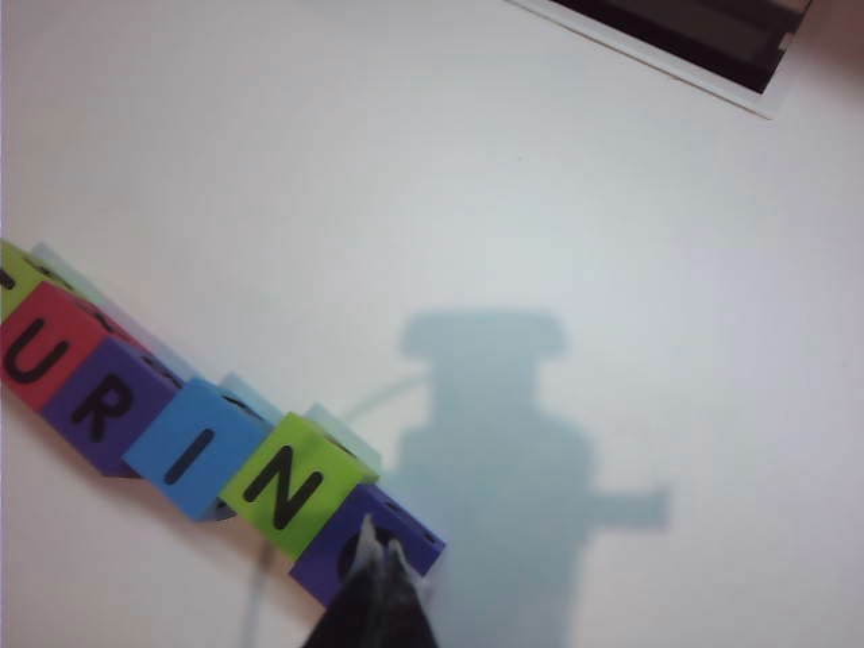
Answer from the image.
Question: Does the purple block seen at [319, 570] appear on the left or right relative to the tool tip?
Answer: Left

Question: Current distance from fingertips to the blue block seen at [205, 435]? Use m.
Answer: Roughly 0.230 meters

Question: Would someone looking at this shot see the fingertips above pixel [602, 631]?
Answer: Yes

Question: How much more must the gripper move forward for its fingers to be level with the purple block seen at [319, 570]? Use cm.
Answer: Roughly 11.7 centimeters

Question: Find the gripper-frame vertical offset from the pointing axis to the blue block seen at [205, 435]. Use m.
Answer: 0.122 meters down

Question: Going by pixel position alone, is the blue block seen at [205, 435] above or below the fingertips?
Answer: Above

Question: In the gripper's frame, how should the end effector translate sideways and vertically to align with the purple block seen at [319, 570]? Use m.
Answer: 0.048 meters left, 0.161 meters down

